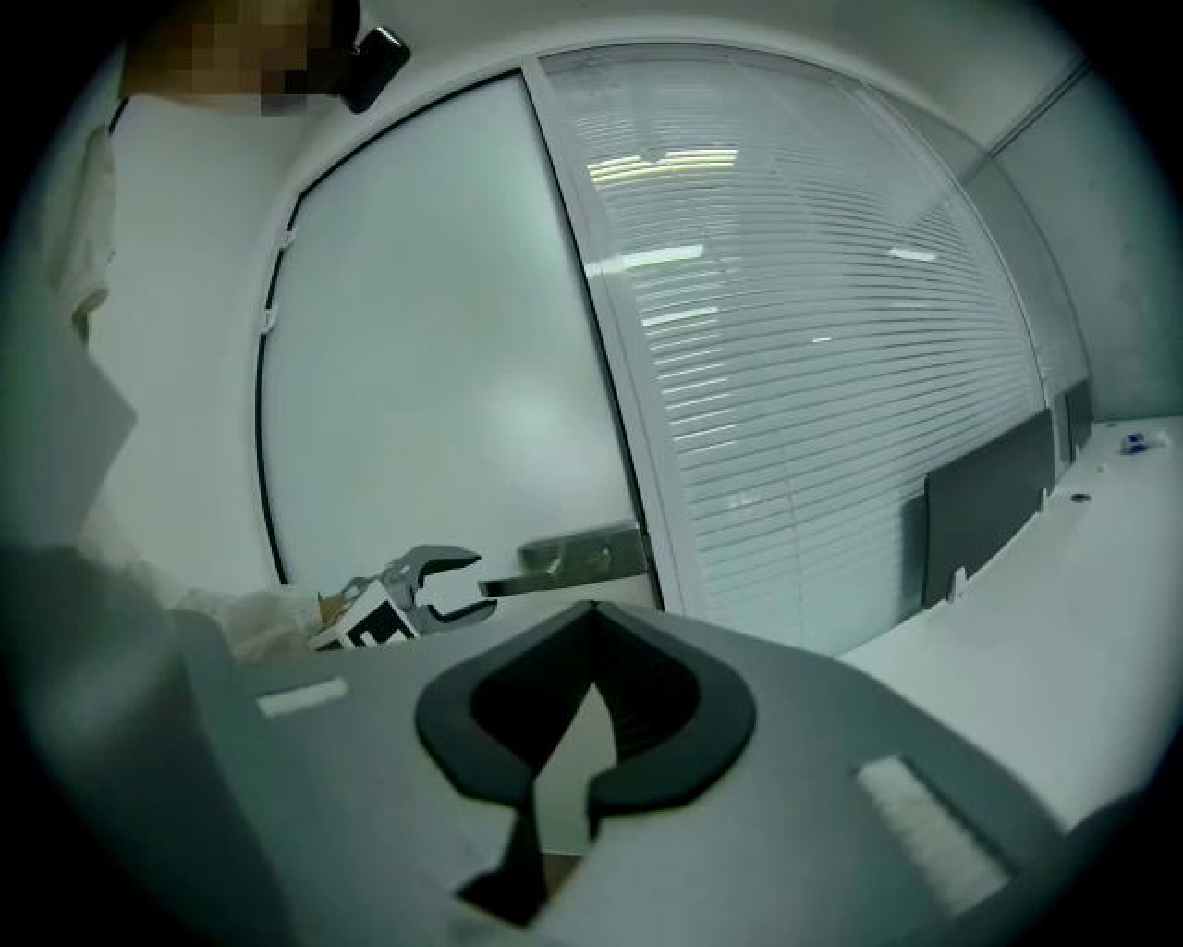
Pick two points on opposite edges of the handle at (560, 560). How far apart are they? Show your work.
True span ≈ 6.8 cm
Endpoints: (556, 536), (566, 587)
Span in pixels = √((566 − 556)² + (587 − 536)²) = 52 px
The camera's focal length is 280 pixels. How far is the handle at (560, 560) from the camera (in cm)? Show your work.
Distance = focal length × true span / span in pixels = 280 × 6.8 / 52 = 36.6 cm
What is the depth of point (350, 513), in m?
0.411
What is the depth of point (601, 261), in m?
0.338
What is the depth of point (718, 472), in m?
0.338
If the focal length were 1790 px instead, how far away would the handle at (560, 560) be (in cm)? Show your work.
Distance = focal length × true span / span in pixels = 1790 × 6.8 / 52 = 234.1 cm
